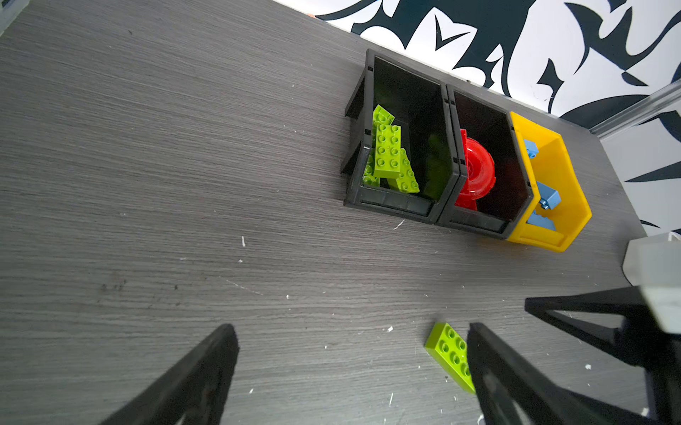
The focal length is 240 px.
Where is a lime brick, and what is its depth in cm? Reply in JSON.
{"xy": [388, 133], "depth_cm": 29.6}
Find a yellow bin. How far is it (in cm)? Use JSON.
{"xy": [549, 167], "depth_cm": 40.3}
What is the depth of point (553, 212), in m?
0.386
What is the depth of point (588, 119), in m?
0.678
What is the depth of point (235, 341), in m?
0.098
